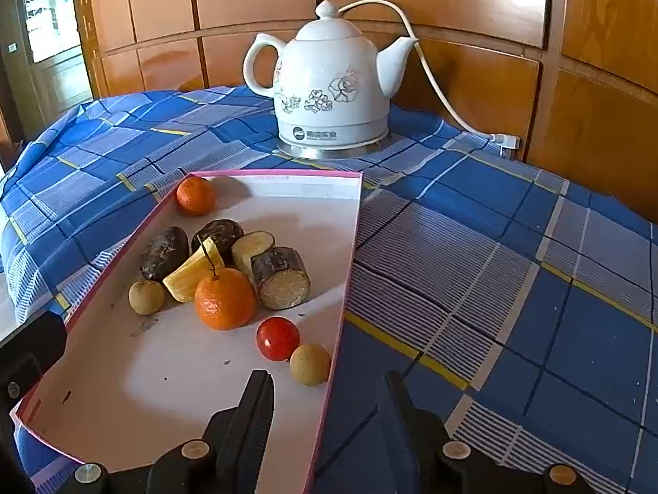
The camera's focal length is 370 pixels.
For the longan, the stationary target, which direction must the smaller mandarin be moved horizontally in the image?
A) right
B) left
A) right

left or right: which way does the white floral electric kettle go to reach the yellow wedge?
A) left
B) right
A) left

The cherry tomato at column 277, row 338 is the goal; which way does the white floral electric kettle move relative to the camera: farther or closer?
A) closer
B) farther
A) closer

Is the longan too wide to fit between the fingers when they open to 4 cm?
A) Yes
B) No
B) No

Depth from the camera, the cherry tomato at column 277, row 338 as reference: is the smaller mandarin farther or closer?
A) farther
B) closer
A) farther

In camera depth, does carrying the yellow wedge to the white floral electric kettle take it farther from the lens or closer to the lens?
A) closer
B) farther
B) farther

